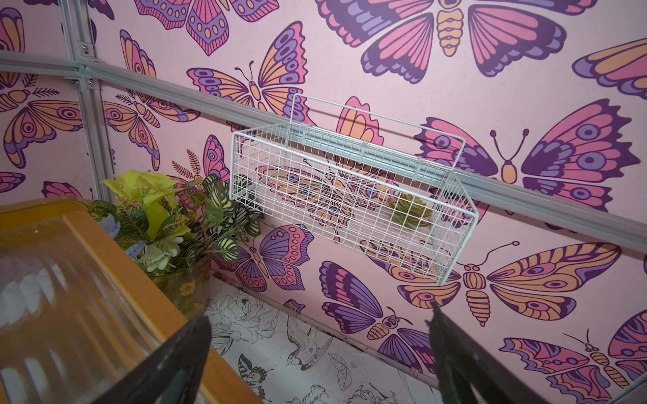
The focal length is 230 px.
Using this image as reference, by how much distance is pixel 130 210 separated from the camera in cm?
38.1

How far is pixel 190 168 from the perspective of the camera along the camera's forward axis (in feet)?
1.777

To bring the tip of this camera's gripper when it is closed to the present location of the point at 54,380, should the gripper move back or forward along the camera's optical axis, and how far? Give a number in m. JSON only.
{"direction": "forward", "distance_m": 0.043}

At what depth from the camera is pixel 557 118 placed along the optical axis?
1.017 feet

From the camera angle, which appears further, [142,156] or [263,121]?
[142,156]

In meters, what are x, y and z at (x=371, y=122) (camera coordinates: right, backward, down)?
(0.092, -0.388, -0.120)

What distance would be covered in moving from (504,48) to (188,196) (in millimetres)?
578

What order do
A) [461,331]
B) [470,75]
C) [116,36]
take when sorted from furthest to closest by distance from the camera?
1. [116,36]
2. [470,75]
3. [461,331]

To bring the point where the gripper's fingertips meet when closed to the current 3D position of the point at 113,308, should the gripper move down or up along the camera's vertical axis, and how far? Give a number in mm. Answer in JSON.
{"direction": "down", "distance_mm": 31}

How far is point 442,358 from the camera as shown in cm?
8.7

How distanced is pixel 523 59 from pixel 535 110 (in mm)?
67

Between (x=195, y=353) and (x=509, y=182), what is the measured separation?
443 millimetres

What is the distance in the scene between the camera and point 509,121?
0.328 m

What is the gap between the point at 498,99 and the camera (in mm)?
324

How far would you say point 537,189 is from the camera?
343mm

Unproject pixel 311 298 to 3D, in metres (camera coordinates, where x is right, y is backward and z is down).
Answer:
(-0.014, -0.550, 0.226)

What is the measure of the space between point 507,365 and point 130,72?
944 millimetres

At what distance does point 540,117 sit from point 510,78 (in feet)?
0.216

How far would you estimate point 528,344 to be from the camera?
1.389 feet

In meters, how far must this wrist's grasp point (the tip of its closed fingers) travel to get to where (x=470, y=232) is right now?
0.181

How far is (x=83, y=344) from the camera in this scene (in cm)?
15.7

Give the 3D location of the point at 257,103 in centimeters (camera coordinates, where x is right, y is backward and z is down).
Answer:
(-11.7, -43.9, -17.0)

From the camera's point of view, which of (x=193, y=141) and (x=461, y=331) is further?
(x=193, y=141)

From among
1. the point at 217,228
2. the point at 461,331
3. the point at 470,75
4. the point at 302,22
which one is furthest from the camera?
the point at 217,228

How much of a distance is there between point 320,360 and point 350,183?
346 millimetres

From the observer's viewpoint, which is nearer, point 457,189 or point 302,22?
point 457,189

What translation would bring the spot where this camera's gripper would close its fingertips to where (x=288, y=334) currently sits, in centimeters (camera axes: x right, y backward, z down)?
(-6.4, -40.6, 23.1)
